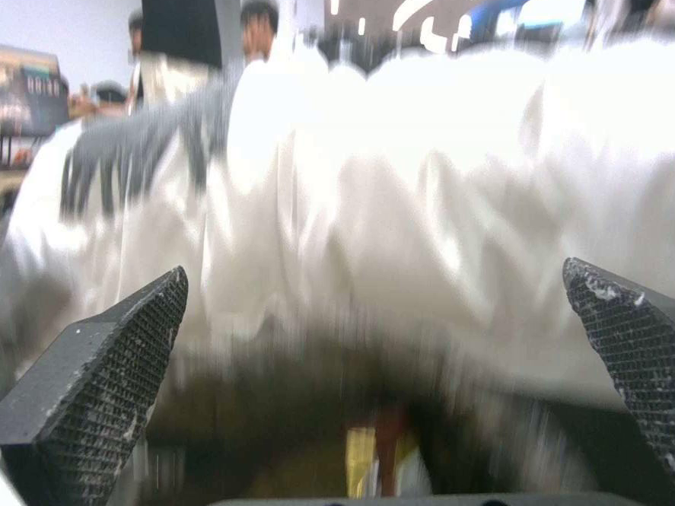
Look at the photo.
closest to lens, the point at (x=610, y=221) or the point at (x=344, y=242) ... The point at (x=610, y=221).
farther-by the point at (x=263, y=268) vs the point at (x=590, y=178) ... 18.8 cm.
the point at (x=118, y=132) depth (from camera) ... 64.4 cm.
the point at (x=429, y=258) depth from viewpoint ... 37.7 cm.
estimated depth of the point at (x=635, y=94) ... 32.2 cm.
est. distance the point at (x=635, y=94) to the point at (x=610, y=221) ... 9.1 cm.
